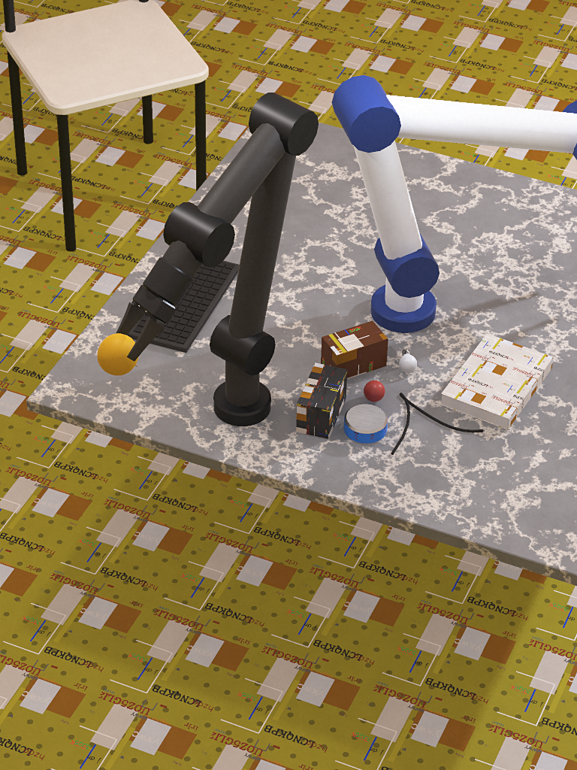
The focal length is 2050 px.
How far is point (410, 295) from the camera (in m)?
4.203
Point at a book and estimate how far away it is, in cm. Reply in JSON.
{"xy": [496, 381], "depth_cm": 410.2}
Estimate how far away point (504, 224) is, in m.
4.547
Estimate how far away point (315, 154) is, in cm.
473.7
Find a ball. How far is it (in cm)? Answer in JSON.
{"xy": [374, 391], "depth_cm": 406.5}
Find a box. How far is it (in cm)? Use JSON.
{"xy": [355, 349], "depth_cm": 410.3}
